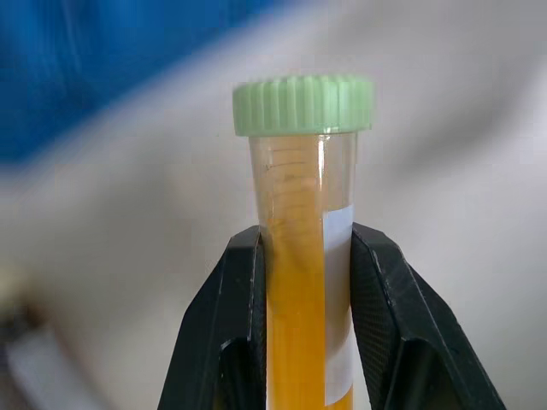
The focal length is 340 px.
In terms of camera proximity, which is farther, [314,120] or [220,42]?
[220,42]

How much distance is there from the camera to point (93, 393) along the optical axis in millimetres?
142

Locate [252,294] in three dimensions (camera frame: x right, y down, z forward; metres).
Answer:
(-0.004, 0.017, 0.067)

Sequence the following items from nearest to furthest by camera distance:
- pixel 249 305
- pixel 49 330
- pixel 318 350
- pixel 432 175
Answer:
pixel 249 305 → pixel 318 350 → pixel 49 330 → pixel 432 175

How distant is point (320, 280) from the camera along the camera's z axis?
0.267 ft

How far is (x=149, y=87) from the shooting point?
16.4 cm

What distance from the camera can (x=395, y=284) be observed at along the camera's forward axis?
0.066 metres

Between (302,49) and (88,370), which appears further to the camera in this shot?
(302,49)

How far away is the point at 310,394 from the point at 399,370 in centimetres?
3.8

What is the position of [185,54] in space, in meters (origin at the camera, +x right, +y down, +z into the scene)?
(-0.043, -0.074, 0.165)

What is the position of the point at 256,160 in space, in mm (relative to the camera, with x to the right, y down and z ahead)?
(-4, -11, 81)

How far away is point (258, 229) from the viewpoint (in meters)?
0.091

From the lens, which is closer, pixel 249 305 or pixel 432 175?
pixel 249 305

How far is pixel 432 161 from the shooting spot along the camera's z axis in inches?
7.01

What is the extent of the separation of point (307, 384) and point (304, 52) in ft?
0.523

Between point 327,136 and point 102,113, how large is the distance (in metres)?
0.128

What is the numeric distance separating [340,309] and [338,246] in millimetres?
17

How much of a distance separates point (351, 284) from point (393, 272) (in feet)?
0.064

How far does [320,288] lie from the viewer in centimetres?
8.2

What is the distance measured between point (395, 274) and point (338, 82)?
0.042m

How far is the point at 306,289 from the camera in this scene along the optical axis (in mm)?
82

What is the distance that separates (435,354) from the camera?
0.056m

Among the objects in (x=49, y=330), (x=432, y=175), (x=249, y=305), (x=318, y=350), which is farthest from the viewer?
(x=432, y=175)
